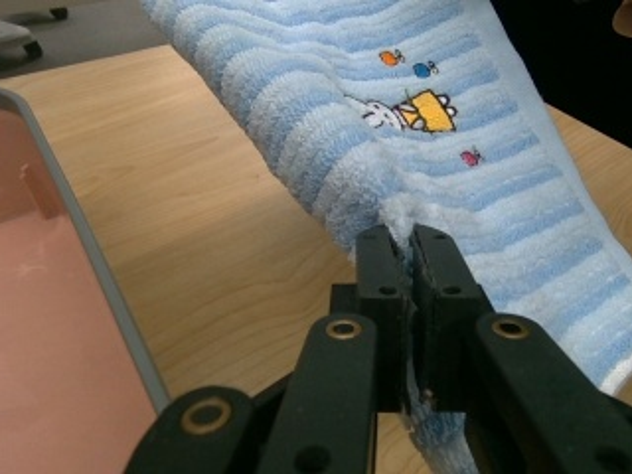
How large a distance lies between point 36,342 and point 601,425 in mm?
267

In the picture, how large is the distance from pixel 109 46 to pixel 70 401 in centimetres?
182.1

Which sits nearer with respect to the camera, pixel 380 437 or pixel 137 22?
pixel 380 437

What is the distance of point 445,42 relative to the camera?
0.649 ft

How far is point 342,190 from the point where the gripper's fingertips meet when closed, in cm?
2.7

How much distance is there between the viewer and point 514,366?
59 mm

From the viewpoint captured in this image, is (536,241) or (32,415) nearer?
(536,241)

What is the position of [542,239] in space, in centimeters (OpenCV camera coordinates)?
(9.5, 0.1, 17.1)

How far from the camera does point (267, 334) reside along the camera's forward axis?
0.25m

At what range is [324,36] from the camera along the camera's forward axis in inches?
7.51

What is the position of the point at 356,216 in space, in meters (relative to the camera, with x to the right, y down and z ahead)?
(0.012, -0.006, 0.124)

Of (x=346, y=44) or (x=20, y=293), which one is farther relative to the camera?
(x=20, y=293)

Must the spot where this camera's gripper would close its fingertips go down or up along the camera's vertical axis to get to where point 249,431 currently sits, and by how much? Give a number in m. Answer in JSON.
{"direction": "down", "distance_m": 0.018}

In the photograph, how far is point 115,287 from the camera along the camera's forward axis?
163 mm

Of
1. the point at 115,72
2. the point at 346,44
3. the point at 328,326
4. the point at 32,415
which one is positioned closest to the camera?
the point at 328,326

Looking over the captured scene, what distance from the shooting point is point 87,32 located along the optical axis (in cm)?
177.5

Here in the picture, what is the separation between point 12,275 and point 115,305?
157mm

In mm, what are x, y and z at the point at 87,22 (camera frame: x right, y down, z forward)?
(-928, -878, 1838)

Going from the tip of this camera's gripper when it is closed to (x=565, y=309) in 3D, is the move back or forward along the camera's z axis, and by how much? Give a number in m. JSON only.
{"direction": "forward", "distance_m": 0.051}

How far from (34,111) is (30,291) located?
206mm

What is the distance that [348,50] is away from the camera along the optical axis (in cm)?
19.2

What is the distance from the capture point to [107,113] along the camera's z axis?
1.286 ft

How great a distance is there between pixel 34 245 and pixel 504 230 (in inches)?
10.95

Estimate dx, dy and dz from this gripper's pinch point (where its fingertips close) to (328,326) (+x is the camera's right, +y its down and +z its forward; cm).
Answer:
(-1.8, 0.7, -4.1)

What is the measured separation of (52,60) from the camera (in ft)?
5.29

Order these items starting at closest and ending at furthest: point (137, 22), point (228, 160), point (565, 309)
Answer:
point (565, 309)
point (228, 160)
point (137, 22)

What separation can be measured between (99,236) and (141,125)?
0.13m
